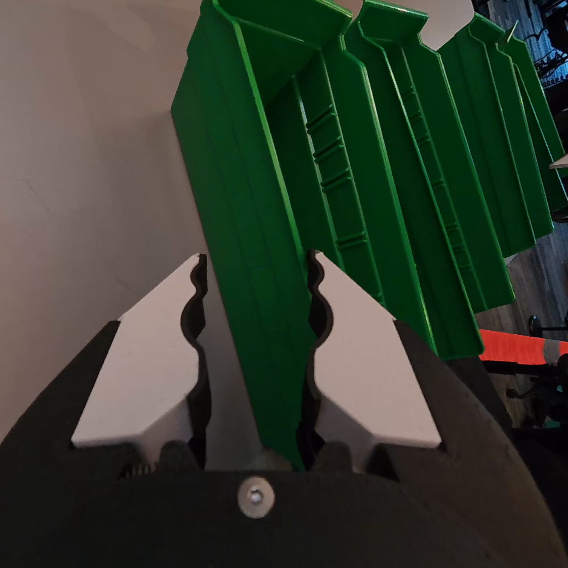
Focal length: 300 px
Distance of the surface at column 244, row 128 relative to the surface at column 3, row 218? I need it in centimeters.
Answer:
Approx. 13.8 centimeters
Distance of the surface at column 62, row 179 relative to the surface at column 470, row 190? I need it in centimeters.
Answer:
Approx. 34.3 centimeters
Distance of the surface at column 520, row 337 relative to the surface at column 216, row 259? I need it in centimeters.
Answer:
Approx. 199.2 centimeters
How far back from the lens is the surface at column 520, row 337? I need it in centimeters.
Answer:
Approx. 171.5 centimeters
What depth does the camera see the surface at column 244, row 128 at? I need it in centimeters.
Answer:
Approx. 15.6 centimeters
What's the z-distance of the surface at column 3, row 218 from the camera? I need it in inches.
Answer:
Approx. 5.9 inches
